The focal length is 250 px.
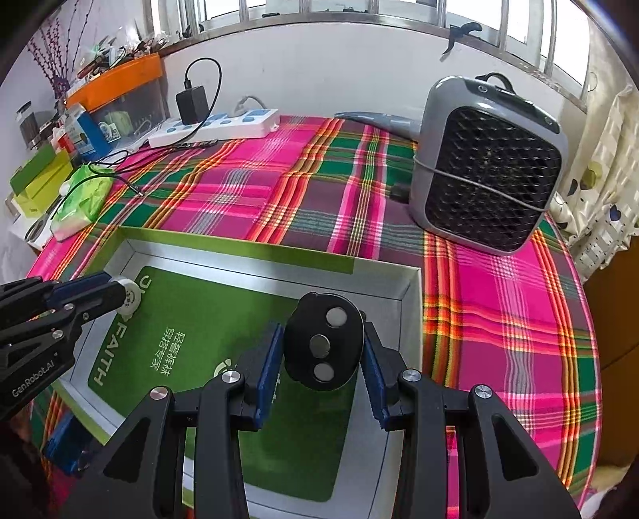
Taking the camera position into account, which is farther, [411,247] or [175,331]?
[411,247]

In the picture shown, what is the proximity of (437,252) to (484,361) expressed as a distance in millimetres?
92

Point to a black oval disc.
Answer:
(324,346)

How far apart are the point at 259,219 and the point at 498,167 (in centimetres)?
19.1

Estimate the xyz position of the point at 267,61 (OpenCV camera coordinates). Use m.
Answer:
(-0.109, -0.450, 0.385)

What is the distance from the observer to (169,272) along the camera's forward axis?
170 mm

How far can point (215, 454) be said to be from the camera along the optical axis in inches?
1.68

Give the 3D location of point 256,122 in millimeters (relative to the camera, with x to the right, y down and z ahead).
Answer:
(-89, -209, 302)

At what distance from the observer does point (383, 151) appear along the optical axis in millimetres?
286

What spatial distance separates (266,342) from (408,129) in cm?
33.8

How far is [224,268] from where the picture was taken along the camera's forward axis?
0.543 feet

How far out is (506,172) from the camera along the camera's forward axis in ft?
0.389

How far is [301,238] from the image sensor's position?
0.191m

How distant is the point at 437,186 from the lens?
0.494 ft

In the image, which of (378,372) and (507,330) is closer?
(378,372)

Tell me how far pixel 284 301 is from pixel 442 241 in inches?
5.32

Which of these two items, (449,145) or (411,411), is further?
(449,145)

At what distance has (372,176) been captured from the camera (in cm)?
24.6
